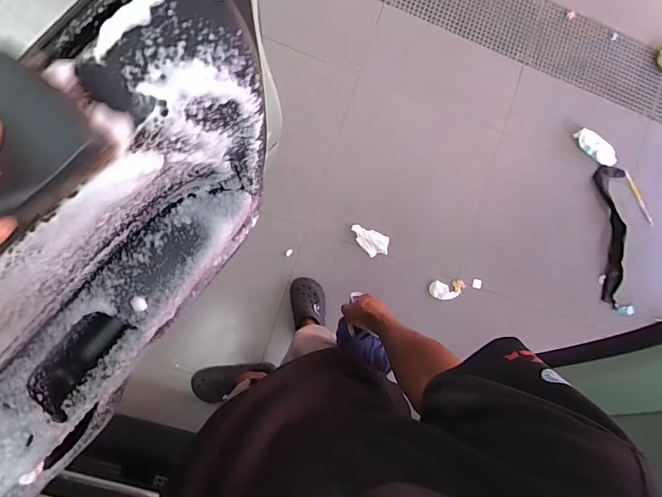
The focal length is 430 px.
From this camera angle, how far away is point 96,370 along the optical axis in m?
0.503

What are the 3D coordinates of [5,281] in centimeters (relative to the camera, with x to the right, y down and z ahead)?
(-21.0, 2.1, 28.0)

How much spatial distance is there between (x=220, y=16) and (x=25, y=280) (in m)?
0.219

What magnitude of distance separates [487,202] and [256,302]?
104.0cm

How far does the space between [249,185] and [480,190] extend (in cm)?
150.3

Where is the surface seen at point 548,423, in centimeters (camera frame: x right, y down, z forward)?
(13.5, 10.9, 27.1)

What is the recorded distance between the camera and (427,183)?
1848 millimetres

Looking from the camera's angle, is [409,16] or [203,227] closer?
[203,227]

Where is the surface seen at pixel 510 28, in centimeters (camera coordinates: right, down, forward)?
(74.5, -91.3, 180.2)

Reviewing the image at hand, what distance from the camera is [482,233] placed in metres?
1.840

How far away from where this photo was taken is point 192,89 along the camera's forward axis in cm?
28.1

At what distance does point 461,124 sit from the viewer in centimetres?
176.0

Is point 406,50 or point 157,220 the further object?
point 406,50

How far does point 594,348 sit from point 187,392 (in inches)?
49.06

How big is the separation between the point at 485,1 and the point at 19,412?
1979 millimetres

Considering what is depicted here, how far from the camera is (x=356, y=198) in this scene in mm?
1621

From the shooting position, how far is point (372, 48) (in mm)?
1708

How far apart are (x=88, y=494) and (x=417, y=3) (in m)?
1.931

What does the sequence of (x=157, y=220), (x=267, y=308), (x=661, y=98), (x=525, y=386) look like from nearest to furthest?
1. (x=525, y=386)
2. (x=157, y=220)
3. (x=267, y=308)
4. (x=661, y=98)

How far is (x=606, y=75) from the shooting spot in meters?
1.961

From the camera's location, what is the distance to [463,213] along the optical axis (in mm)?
1853

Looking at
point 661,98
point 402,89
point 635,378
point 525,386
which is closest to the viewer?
point 525,386

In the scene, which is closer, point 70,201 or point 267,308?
point 70,201
